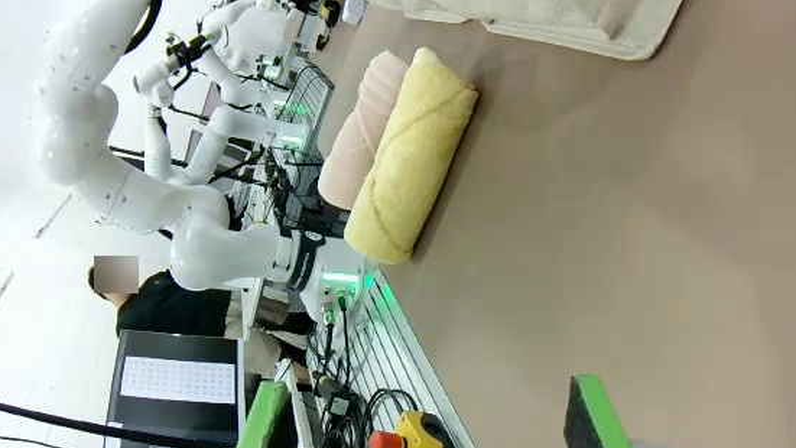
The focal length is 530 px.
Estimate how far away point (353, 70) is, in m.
1.051
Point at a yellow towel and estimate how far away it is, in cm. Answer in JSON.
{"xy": [431, 114], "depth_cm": 50.3}
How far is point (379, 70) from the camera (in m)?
0.656
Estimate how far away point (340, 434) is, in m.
0.996
